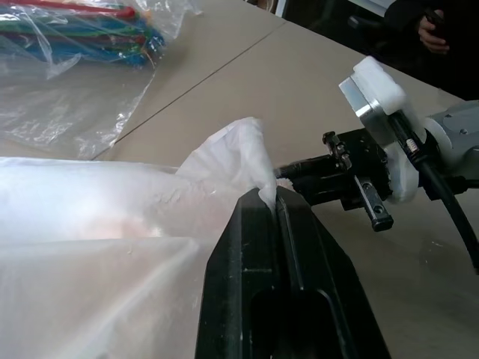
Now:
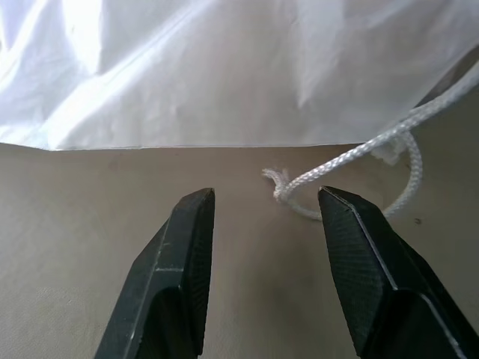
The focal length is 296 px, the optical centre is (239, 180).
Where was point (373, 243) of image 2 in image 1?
on the gripper
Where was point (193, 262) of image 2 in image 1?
on the gripper
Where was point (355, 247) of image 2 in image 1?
on the gripper
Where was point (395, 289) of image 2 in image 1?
on the gripper
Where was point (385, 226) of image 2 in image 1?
on the gripper
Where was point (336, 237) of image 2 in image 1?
on the gripper
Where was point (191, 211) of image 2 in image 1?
on the gripper
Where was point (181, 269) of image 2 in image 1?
on the gripper
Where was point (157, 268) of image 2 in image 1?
on the gripper
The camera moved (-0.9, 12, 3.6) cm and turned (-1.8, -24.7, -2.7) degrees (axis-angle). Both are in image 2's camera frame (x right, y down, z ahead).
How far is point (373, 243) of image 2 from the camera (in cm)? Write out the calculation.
Same point in image 1: it moves with the camera, so can't triangulate
Depth by eye: about 6.6 cm
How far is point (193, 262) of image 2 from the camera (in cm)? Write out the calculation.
Same point in image 1: it moves with the camera, so can't triangulate
Depth by eye: about 6.5 cm
